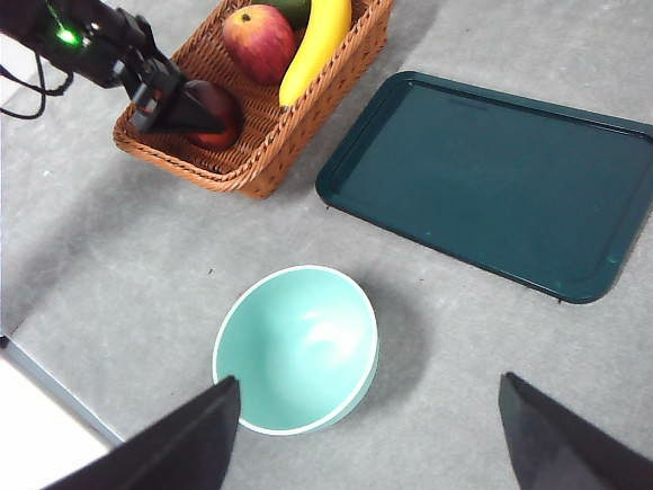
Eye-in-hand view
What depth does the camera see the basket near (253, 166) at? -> 42.4 centimeters
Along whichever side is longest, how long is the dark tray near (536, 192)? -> 26.7 centimeters
